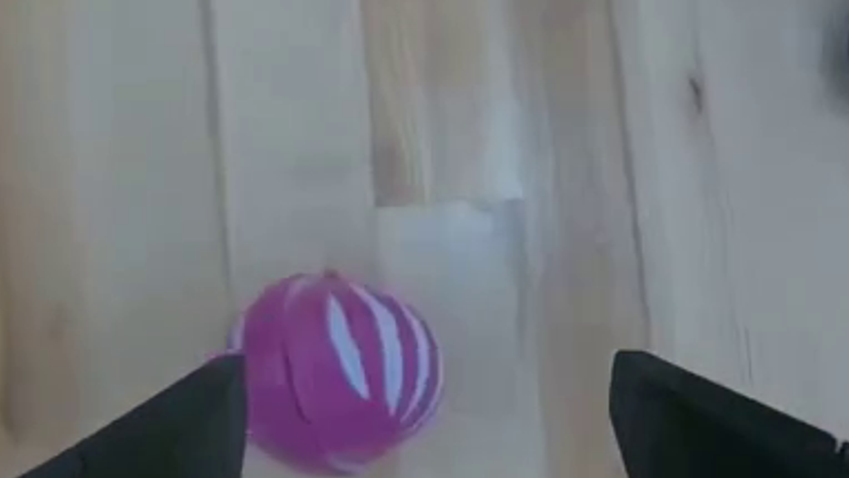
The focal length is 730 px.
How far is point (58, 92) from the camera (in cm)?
20.8
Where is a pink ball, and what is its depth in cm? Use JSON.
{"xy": [338, 347], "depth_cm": 16.2}
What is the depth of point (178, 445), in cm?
7.6
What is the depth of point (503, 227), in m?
0.215
